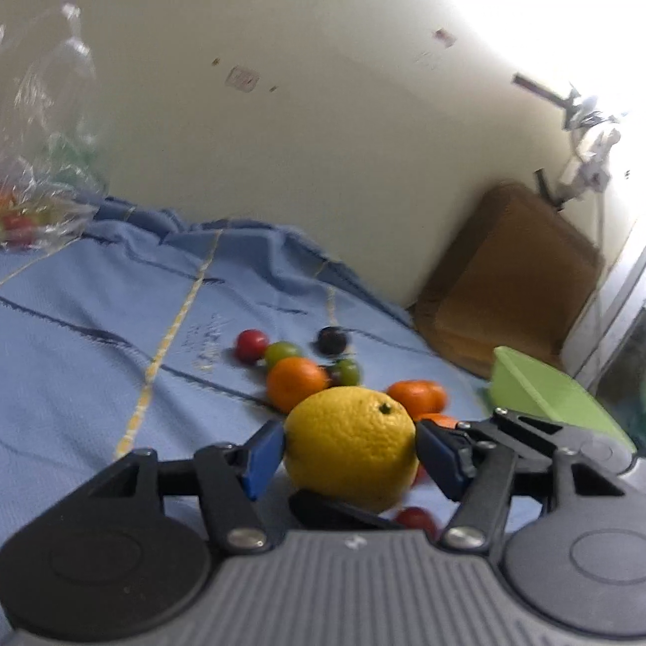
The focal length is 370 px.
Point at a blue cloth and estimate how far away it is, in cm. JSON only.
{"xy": [49, 360], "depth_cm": 16.5}
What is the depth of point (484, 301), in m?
0.578
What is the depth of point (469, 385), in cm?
43.5
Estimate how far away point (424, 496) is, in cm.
22.8
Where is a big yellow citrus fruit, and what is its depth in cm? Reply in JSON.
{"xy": [350, 440], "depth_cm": 13.5}
